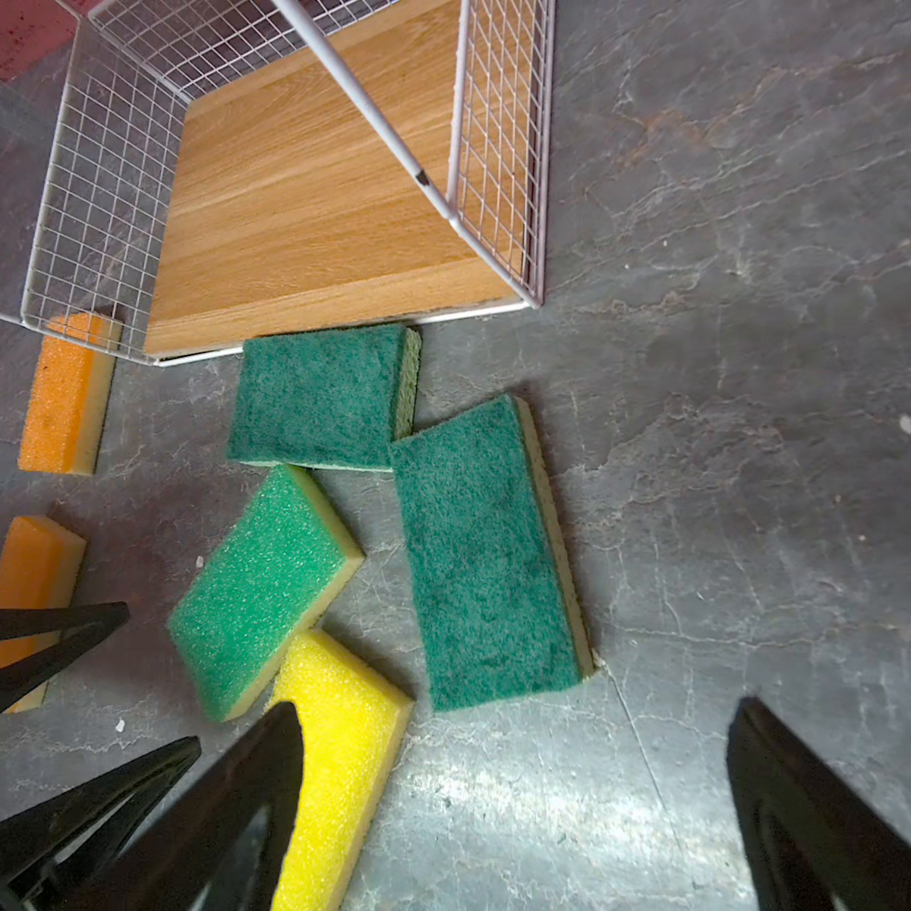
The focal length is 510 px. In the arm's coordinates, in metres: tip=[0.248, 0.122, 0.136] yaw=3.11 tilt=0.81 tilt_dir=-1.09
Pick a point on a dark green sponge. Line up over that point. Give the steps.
Dark green sponge: pixel (491, 553)
Going straight down, the gripper lands at: (649, 642)
Gap right in the image ~ -0.061 m
Gap up in the image ~ 0.033 m
Image right, in the arm's axes = (cos(yaw), sin(yaw)) = (cos(3.11), sin(3.11)) = (-1.000, 0.032)
Image up, in the arm's axes = (-sin(yaw), cos(yaw)) = (-0.032, -1.000)
Move = gap right * image right + gap up * image up = -0.061 * (-1.000, 0.032) + 0.033 * (-0.032, -1.000) = (0.060, -0.035) m
Goal = tip + move = (0.248, 0.122) + (0.060, -0.035) = (0.308, 0.087) m
Length of the move = sqrt(0.060**2 + (-0.035)**2) = 0.069 m
Lined up before the move (within 0.02 m)? 0.069 >= 0.02, so no
